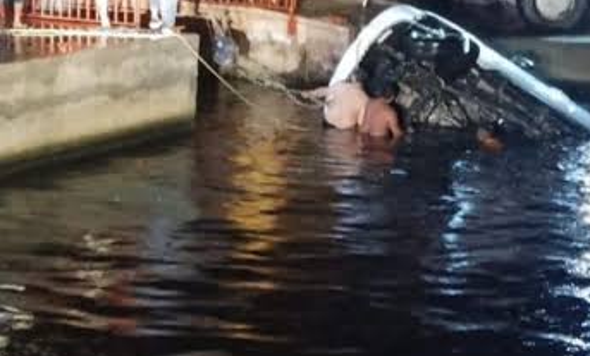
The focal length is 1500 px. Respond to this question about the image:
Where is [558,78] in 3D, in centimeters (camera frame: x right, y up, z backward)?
(351, 133, -2022)

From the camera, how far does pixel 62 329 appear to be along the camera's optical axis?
9817 mm

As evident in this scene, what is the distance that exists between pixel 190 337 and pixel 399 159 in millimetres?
6695

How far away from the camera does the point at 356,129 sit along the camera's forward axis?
17371mm

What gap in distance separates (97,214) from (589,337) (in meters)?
4.79

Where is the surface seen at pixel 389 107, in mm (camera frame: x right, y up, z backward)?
(1085, 811, -17330)

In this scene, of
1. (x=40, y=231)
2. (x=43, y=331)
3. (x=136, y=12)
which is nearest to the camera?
(x=43, y=331)

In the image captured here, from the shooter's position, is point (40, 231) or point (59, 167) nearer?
point (40, 231)

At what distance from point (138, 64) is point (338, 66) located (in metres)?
3.81

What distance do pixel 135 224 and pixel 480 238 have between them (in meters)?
2.93

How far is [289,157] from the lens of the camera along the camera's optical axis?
1589 centimetres

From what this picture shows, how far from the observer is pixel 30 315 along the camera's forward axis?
1010 cm

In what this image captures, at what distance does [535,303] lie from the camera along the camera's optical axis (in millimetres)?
10846

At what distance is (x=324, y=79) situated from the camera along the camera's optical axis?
19909 millimetres

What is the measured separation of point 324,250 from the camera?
12127 mm

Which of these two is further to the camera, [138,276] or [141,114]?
[141,114]

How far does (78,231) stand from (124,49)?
3619 mm

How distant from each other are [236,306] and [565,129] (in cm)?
810

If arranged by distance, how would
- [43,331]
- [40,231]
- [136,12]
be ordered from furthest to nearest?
[136,12] > [40,231] > [43,331]

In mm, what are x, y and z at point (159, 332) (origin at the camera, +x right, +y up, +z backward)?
(-885, -1007, -9808)

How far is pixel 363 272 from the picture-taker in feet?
37.7

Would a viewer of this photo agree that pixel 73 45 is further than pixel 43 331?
Yes

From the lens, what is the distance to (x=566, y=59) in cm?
2014
